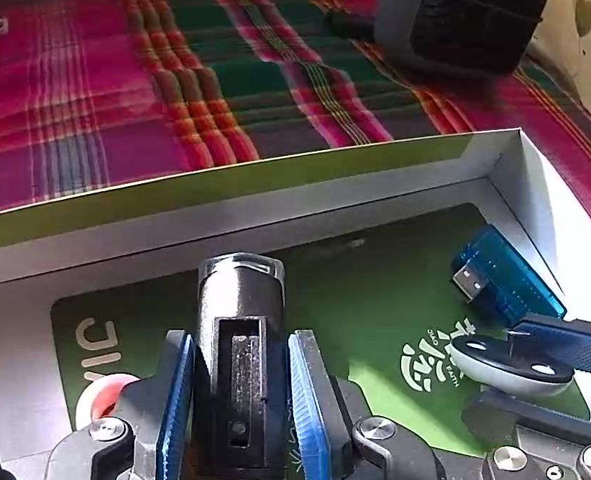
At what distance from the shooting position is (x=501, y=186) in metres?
0.209

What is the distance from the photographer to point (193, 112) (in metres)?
0.198

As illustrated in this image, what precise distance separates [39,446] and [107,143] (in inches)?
4.99

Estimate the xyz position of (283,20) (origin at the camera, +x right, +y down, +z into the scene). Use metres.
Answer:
(-0.005, -0.150, 0.277)

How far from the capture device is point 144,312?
0.441 feet

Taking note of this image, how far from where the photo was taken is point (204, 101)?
204mm

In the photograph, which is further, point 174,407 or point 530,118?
point 530,118

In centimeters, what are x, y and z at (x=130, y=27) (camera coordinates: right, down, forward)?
(-9.8, -13.1, 23.5)

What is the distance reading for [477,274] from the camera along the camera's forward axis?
162 millimetres

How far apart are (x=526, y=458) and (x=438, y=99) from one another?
0.732ft

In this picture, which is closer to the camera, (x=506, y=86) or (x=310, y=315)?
(x=310, y=315)

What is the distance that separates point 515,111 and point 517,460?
0.275 m

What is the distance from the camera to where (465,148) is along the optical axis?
0.600 ft

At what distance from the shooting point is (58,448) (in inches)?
2.59

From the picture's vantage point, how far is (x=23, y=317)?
12.1cm

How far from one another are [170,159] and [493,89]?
24.1 centimetres

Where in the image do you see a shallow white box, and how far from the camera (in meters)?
(518, 164), 0.196 meters

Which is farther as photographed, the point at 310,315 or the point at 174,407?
the point at 310,315
